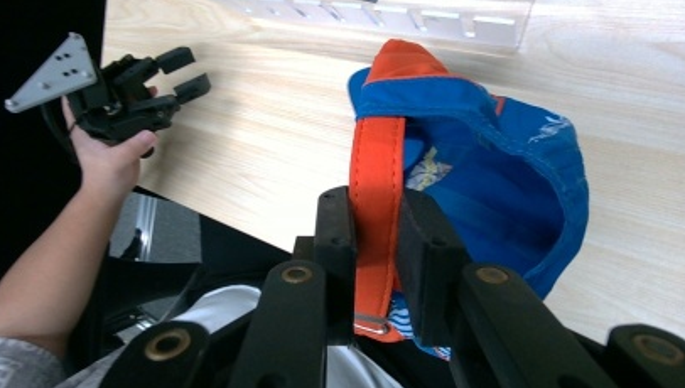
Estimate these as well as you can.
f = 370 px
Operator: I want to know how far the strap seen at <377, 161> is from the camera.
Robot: 4.5 inches
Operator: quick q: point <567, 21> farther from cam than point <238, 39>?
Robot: no
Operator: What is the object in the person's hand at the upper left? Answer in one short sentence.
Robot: It is a black mechanical gripper with a grey metal plate attached.
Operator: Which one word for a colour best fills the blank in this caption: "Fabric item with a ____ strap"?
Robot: Orange
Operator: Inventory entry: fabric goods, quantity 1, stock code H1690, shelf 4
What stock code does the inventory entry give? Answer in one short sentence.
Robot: The stock code is H1690.
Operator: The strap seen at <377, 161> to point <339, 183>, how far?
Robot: 10.6 inches
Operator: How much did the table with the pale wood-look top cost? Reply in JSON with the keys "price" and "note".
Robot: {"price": null, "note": "The photo can't show what the table cost."}
